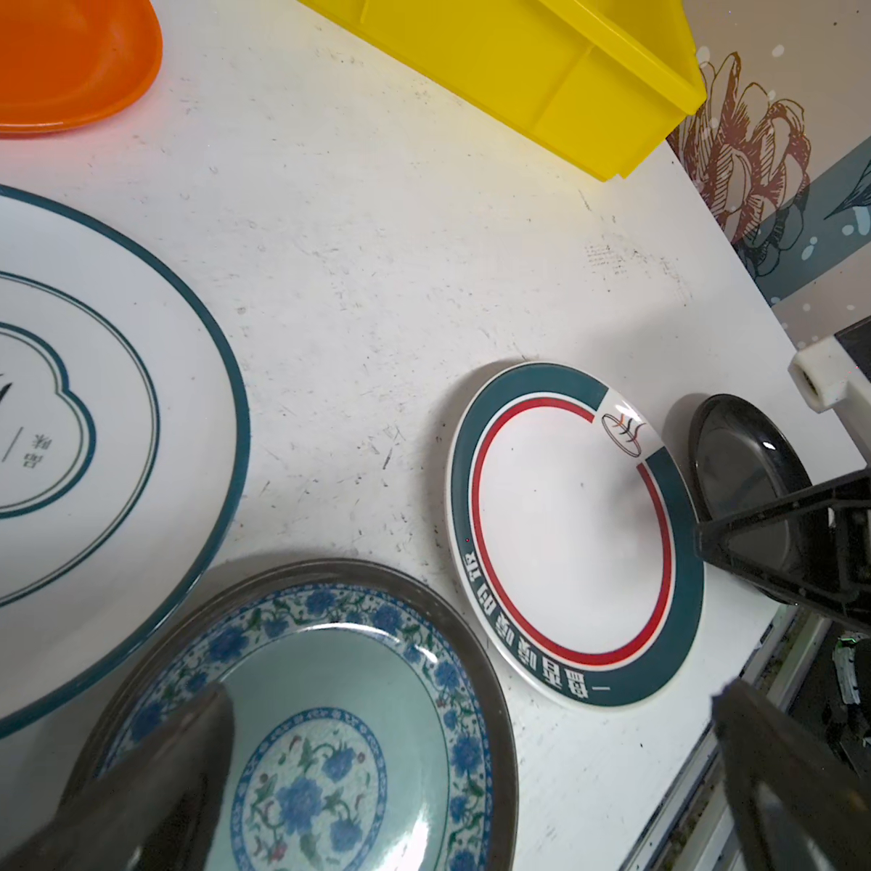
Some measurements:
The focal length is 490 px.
<question>If you swept your gaze across the photo from one side edge to the other, which edge, right or left, should you start from to reach the white dark-rimmed plate at pixel (13, 409) as early as possible?</question>
<answer>Left.</answer>
<question>If I poke the white dark-rimmed plate at pixel (13, 409) on its left side, will it slide toward the centre of the photo?</question>
<answer>Yes.</answer>
